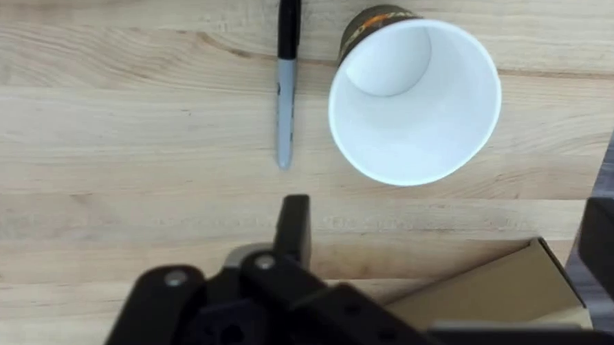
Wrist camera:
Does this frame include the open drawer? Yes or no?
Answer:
no
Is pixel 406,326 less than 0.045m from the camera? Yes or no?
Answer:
no
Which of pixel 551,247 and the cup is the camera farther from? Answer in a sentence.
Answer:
In this photo, of pixel 551,247 and the cup, the more distant one is pixel 551,247.
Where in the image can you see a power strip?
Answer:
I can't find the power strip in this picture.
